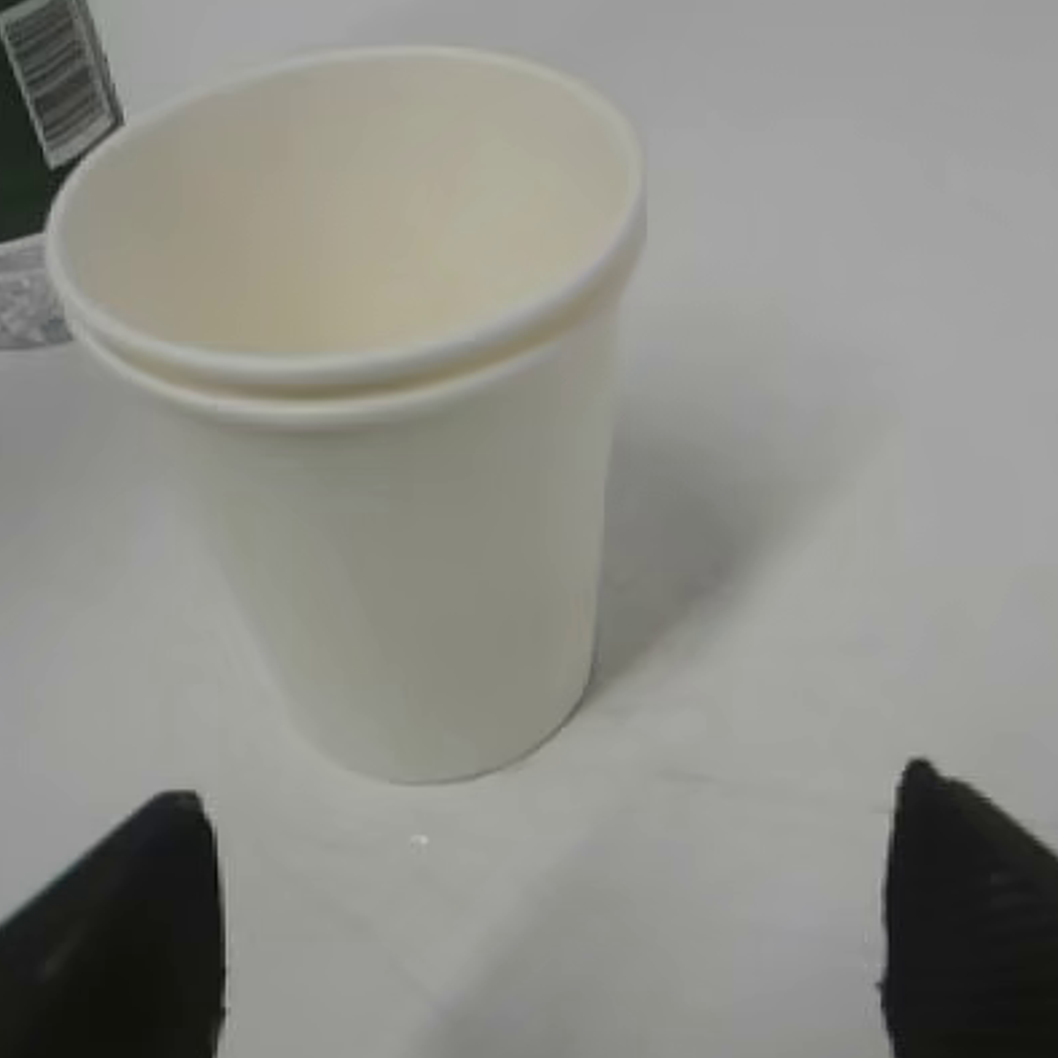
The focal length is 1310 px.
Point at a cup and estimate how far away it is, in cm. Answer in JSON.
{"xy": [374, 441], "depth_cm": 14.7}
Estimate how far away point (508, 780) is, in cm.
20.7
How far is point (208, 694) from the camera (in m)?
0.22
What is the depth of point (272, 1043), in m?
0.18
